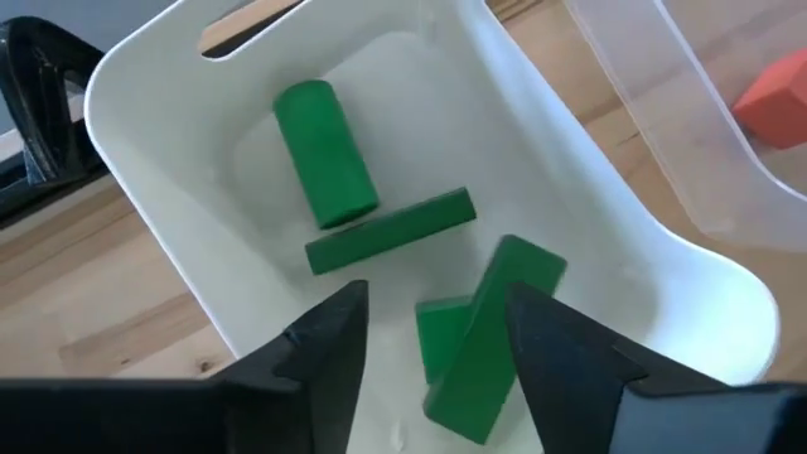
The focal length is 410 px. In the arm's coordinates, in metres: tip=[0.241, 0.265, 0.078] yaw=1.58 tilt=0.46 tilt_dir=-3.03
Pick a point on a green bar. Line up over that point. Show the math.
Green bar: at (492, 333)
Where the gripper would land: (437, 289)
Gap right in the picture ≈ 0.019 m
Gap up in the picture ≈ -0.013 m
Picture right, in the arm's axes = (cos(yaw), sin(yaw)) = (cos(1.58), sin(1.58)) = (-0.009, 1.000)
Picture up, in the arm's axes = (-sin(yaw), cos(yaw)) = (-1.000, -0.009)
Move = gap right × picture right + gap up × picture up = 0.019 × (-0.009, 1.000) + (-0.013) × (-1.000, -0.009) = (0.013, 0.019) m
Target = tip + move = (0.241, 0.265) + (0.013, 0.019) = (0.254, 0.284) m
Length of the move = √(0.013² + 0.019²) = 0.023 m
Already lined up (within 0.02 m)? 0.023 ≥ 0.02, so no
